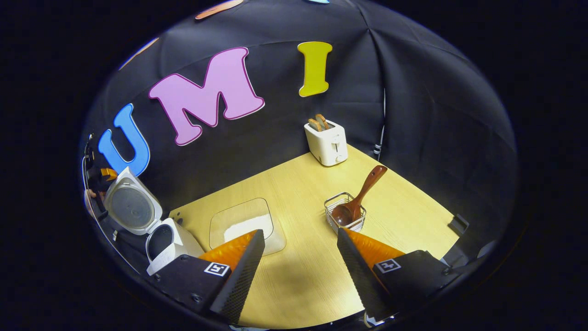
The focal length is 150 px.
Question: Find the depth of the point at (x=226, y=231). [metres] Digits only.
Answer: 0.411

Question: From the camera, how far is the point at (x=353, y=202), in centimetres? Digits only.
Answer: 31.0

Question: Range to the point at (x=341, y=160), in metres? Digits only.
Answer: 0.608

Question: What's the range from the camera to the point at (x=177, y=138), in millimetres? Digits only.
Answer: 399

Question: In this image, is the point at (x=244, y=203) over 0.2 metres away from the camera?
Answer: yes

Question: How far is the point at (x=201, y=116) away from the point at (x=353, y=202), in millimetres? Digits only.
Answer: 544

